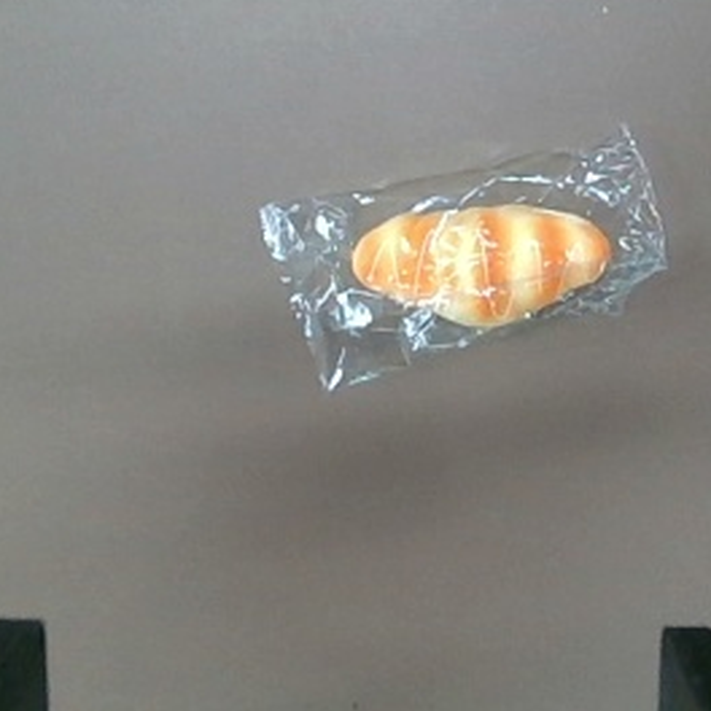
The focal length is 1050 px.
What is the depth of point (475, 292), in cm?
53.2
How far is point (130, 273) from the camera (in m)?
0.558
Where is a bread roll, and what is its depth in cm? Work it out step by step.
Location: (475, 259)
Opposite edges: (359, 280), (611, 256)
Apparent size = √((611 − 359)² + (280 − 256)²) = 253 px
Physical size ≈ 13.1 cm
Depth = focal length × physical size ÷ apparent size = 1050 × 13.1 ÷ 253 = 54.4 cm
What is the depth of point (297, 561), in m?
0.581
